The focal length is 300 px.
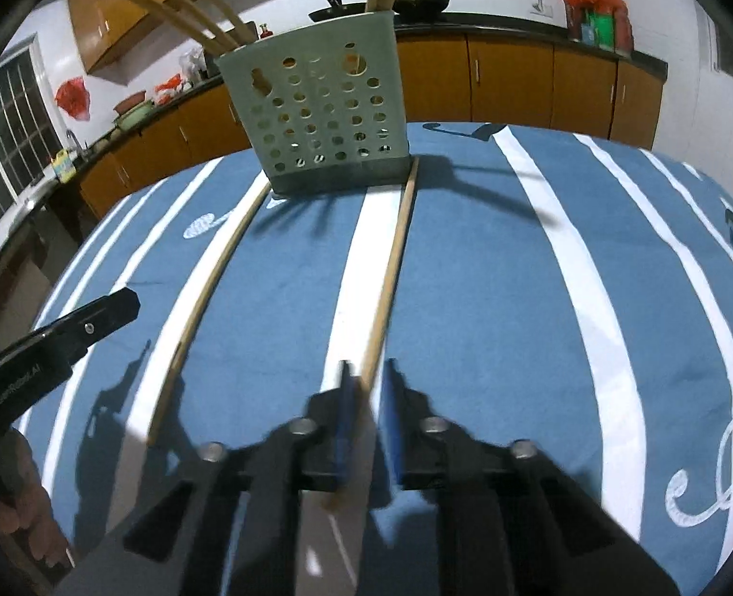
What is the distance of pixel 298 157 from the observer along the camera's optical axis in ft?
0.736

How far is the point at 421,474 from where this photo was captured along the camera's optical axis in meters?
0.066

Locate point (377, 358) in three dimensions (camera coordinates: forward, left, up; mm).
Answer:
(139, -5, -29)

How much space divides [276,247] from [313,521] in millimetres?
179

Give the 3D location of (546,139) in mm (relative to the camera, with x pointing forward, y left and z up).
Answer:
(271, -219, 193)

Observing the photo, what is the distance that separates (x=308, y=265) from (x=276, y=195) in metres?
0.116

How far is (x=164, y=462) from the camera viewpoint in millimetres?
117

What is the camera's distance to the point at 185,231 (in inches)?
10.29

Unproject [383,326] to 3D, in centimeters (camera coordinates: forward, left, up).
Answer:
(14.9, -0.9, -1.5)

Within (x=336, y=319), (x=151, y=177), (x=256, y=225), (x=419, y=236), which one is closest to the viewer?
(x=336, y=319)

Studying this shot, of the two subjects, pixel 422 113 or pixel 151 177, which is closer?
pixel 422 113

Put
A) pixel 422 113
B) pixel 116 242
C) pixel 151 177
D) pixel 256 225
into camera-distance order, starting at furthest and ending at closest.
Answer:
pixel 151 177 > pixel 422 113 > pixel 116 242 > pixel 256 225

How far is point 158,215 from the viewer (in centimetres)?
31.1

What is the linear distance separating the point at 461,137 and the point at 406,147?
0.119 m

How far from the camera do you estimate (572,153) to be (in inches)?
9.72

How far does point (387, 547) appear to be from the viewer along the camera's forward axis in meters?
0.085

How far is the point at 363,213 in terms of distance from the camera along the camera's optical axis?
0.216m

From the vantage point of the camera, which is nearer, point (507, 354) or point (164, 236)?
point (507, 354)

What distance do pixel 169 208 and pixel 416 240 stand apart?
1.079 ft

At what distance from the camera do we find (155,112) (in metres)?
1.153

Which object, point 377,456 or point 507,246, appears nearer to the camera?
point 377,456

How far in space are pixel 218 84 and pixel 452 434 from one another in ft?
5.603

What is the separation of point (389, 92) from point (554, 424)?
0.745 ft
